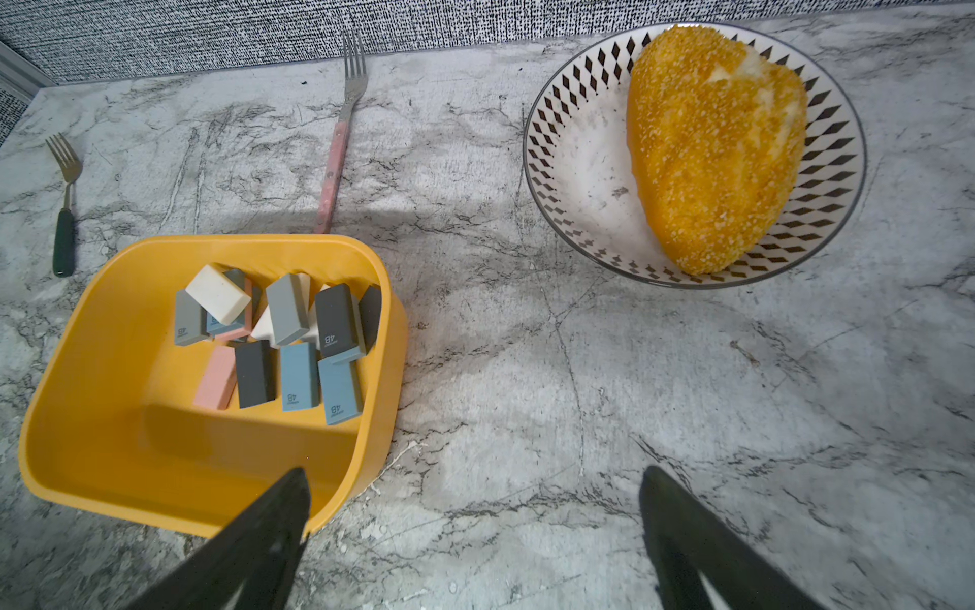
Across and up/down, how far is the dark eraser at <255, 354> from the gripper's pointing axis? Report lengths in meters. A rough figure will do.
You'd move 0.17 m to the left and 0.07 m down.
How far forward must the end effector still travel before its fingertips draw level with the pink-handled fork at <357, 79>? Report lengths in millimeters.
372 mm ahead.
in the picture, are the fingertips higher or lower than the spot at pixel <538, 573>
In the picture, the fingertips appear higher than the spot at pixel <538, 573>.
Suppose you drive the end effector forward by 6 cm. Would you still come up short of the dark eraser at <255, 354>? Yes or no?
Yes.
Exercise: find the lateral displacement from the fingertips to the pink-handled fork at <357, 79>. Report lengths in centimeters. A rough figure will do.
Roughly 13 cm to the left.
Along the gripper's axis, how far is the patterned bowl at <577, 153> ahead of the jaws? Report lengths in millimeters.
Something like 234 mm.
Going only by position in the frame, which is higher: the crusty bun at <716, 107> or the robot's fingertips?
In the frame, the crusty bun at <716, 107> appears higher than the robot's fingertips.
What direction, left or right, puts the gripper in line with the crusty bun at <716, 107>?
From what I can see, right.
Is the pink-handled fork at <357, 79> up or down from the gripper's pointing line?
It's up.
